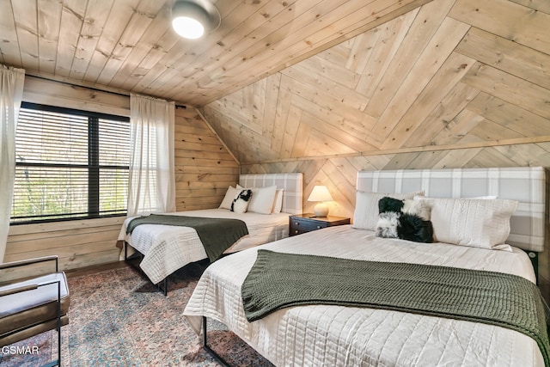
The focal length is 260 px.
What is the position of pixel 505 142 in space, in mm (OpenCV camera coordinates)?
(1929, -345, 2145)

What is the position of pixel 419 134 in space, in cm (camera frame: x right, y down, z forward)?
(142, -48, 251)

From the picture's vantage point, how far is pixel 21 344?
1.74 metres

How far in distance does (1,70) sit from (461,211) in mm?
4494

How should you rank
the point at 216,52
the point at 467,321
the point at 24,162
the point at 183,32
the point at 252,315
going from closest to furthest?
1. the point at 467,321
2. the point at 252,315
3. the point at 183,32
4. the point at 216,52
5. the point at 24,162

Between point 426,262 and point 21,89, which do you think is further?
point 21,89

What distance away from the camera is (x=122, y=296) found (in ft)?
8.00

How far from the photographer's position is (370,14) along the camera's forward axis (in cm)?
179

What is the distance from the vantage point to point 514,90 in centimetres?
182

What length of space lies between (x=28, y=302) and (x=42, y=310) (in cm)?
10

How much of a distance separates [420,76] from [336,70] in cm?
70

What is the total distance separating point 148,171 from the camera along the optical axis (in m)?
3.62

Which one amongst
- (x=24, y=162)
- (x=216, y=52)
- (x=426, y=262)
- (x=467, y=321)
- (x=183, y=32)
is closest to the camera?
(x=467, y=321)

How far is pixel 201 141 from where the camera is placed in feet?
14.3

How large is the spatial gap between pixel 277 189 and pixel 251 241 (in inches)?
43.6

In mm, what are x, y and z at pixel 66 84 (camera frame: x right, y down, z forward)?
(-2516, -1193, 3098)

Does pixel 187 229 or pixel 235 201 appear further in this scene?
pixel 235 201

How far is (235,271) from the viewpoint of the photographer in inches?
56.9

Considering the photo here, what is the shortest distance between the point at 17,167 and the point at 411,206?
406 centimetres

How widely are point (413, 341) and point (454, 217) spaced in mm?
1558

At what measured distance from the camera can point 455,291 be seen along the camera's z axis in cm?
114

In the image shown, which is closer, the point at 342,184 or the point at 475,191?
the point at 475,191

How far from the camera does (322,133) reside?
3.19 metres
